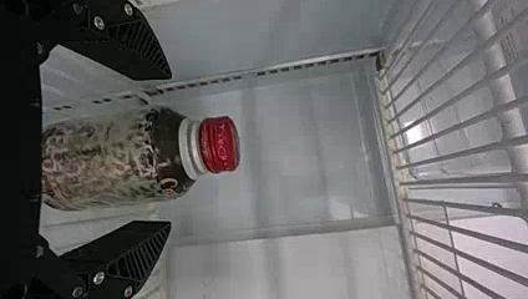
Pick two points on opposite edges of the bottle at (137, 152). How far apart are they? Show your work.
Real size ≈ 5.9 cm
Opposite edges: (133, 110), (143, 202)
Size in the image = sqrt((143 - 133)^2 + (202 - 110)^2) = 93 px
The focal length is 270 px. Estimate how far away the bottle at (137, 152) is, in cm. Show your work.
Distance = focal length * real size / size in the image = 270 * 5.9 / 93 = 17.1 cm
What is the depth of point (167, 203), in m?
0.338
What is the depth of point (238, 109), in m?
0.343
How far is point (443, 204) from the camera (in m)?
0.203
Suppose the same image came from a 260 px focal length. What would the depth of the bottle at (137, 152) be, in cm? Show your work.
Distance = focal length * real size / size in the image = 260 * 5.9 / 93 = 16.5 cm
